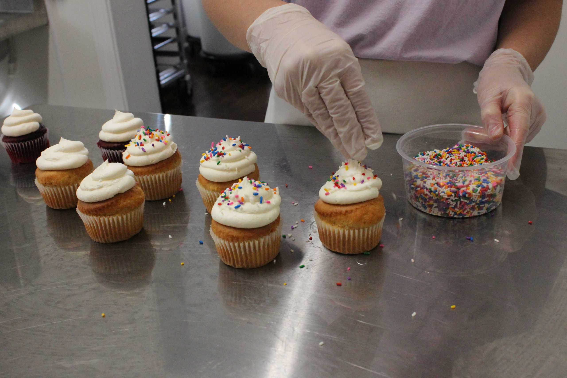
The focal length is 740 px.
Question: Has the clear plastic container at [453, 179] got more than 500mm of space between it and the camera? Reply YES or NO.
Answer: YES

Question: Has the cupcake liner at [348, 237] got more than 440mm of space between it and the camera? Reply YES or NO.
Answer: YES

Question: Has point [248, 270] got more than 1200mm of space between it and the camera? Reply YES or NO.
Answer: NO

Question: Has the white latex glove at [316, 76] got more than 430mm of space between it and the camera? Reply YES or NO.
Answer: YES

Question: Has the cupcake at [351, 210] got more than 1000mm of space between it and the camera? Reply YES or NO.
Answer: NO

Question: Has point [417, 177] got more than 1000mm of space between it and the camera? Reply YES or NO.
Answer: NO

